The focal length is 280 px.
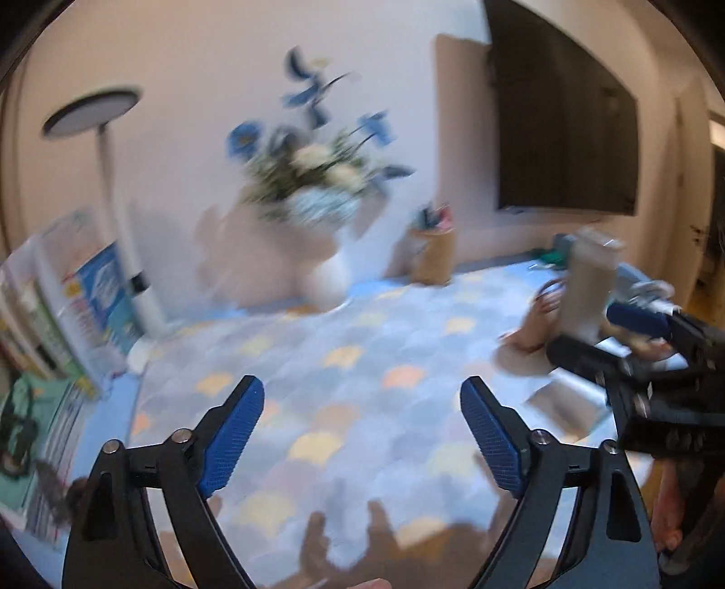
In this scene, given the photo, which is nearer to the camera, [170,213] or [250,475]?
[250,475]

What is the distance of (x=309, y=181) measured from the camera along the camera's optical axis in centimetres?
39.1

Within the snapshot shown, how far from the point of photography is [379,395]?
0.32 metres

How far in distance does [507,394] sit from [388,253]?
379 millimetres

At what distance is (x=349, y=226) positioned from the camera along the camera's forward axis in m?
0.53

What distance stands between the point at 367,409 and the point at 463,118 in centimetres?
58.9

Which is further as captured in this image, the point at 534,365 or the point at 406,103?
the point at 406,103

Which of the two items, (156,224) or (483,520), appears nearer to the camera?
(483,520)

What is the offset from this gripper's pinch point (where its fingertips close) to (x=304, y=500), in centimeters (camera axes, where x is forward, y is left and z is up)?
(7.7, 5.0, -15.0)

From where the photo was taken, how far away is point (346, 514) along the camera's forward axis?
0.20 m

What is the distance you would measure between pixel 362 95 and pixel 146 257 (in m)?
0.51

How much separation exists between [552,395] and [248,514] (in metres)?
0.37

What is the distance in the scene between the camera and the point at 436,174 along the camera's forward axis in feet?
1.72

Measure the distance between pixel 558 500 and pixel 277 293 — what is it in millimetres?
553

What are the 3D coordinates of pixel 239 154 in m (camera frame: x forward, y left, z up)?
(0.353, 0.181, 0.225)

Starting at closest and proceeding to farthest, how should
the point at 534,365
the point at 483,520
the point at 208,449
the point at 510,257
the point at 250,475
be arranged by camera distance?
the point at 208,449 < the point at 483,520 < the point at 250,475 < the point at 534,365 < the point at 510,257

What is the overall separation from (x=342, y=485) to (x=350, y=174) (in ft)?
1.31

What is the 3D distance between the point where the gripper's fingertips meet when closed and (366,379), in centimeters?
22.4

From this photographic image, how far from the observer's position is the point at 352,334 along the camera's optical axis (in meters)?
0.43

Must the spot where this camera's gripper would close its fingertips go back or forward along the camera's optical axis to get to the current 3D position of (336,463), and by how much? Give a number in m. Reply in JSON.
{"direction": "forward", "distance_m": 0.115}

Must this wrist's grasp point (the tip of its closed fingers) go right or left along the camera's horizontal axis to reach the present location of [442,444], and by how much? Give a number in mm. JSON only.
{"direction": "right", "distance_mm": 87}

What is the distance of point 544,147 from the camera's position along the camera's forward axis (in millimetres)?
453

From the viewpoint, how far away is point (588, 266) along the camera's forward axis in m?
0.24

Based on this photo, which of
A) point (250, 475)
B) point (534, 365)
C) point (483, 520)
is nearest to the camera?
point (483, 520)

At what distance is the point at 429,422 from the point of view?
0.28 metres

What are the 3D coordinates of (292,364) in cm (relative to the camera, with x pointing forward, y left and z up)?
(37.7, 9.3, -8.8)

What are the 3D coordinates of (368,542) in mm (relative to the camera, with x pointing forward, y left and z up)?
(170, -8, -203)
